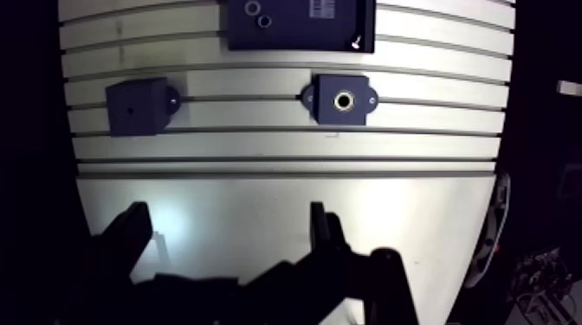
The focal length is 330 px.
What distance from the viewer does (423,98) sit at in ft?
1.658

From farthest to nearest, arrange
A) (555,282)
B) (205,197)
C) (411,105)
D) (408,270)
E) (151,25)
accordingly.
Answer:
(555,282), (408,270), (205,197), (411,105), (151,25)

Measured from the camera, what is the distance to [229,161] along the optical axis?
538mm

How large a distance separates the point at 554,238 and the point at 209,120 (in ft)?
8.541

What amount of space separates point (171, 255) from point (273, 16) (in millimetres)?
456

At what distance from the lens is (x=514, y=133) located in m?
1.534

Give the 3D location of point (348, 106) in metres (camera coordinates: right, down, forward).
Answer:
(0.091, -0.097, 0.483)

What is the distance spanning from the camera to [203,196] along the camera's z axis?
1.785 feet

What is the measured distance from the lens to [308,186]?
547mm

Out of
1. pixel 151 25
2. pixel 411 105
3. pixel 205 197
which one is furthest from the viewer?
pixel 205 197

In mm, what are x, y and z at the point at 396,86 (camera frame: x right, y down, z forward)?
(173, -136, 497)

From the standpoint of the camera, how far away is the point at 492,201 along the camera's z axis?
0.584m

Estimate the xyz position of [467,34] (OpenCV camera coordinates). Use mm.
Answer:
(301, -231, 462)

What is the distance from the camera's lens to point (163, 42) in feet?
1.494

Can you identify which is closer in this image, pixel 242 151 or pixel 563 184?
pixel 242 151

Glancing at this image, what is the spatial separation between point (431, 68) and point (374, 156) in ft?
0.587

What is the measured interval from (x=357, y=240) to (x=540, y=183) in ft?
6.094

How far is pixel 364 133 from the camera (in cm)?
52.7

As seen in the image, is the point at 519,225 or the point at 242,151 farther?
the point at 519,225

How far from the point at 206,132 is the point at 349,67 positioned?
246 millimetres

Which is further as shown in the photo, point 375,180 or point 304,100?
point 375,180

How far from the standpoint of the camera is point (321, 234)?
5.22 inches
